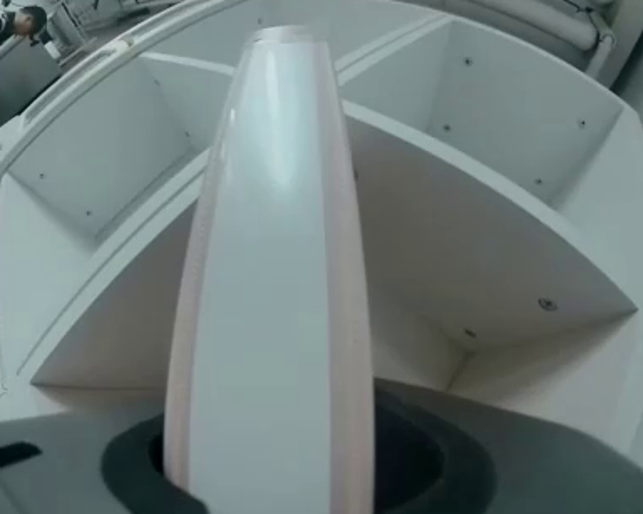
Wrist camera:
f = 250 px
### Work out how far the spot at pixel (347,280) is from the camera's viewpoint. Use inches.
2.7

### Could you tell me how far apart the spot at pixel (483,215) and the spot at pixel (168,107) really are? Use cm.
55.1

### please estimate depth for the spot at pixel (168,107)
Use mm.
406

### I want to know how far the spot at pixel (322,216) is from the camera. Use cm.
7.4

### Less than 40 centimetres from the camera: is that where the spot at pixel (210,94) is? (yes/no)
Yes

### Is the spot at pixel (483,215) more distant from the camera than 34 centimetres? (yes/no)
No

